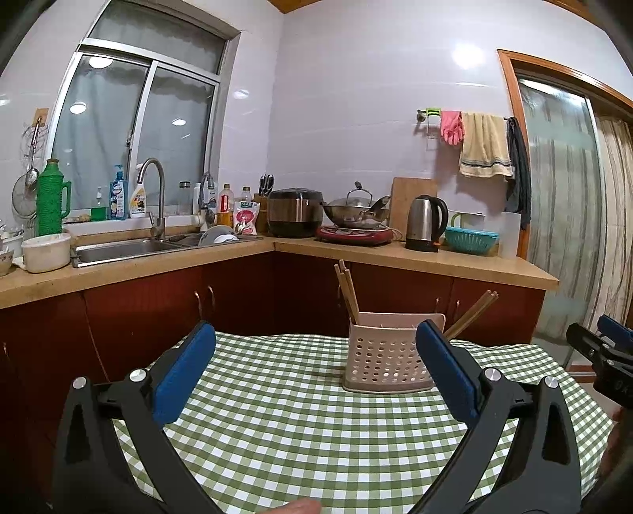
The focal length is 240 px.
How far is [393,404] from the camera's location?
0.367 metres

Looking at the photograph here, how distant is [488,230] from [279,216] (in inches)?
43.51

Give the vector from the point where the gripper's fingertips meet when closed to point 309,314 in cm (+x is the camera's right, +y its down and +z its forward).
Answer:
(-3.1, 21.3, 88.1)

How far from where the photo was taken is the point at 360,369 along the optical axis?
1.313ft

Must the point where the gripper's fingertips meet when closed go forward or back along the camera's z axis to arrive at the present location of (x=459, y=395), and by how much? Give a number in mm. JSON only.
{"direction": "back", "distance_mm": 64}

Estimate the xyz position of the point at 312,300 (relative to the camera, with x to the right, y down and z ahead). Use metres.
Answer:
(-0.019, 0.183, 0.994)

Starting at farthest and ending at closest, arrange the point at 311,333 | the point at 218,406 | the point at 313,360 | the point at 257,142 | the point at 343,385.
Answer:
the point at 257,142 → the point at 311,333 → the point at 313,360 → the point at 343,385 → the point at 218,406

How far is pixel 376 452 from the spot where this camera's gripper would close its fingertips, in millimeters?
297

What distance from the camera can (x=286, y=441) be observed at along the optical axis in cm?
28.3

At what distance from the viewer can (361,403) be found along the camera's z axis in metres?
0.376

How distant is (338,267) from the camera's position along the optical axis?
1.241 feet

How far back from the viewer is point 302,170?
158.4cm

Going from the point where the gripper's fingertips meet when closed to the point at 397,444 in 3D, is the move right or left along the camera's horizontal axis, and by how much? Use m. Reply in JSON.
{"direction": "right", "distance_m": 0.122}

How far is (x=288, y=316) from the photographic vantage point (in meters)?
1.072

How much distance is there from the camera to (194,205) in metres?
1.255

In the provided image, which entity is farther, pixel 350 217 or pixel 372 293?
pixel 350 217

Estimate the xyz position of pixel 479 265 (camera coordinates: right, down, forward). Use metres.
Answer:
(0.566, 0.033, 0.713)

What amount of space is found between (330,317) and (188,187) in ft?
3.521

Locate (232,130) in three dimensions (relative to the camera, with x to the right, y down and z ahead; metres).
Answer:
(-0.557, -0.829, 1.400)

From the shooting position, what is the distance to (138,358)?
52.1 centimetres

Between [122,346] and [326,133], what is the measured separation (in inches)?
61.37

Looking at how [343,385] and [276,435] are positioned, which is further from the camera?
[343,385]

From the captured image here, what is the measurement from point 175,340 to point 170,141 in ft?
4.013

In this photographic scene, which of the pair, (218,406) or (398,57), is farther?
(398,57)

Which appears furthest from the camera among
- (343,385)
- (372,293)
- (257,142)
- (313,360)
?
(257,142)

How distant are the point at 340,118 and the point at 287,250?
98.5cm

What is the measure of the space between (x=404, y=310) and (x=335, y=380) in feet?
1.503
